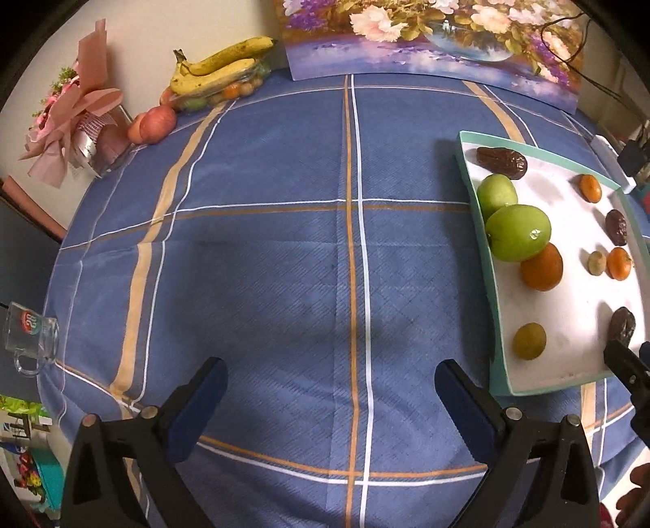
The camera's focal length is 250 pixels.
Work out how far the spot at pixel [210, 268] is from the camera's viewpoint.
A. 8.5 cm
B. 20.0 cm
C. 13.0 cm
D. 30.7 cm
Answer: B
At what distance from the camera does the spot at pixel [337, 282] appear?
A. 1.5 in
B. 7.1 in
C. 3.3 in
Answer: B
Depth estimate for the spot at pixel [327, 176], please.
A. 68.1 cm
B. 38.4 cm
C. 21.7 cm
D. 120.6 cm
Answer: C
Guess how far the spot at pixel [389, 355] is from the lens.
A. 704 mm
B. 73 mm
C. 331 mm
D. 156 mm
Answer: D
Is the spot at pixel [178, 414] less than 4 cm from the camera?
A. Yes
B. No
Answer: B
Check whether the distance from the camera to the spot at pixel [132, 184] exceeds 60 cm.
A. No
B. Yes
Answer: A
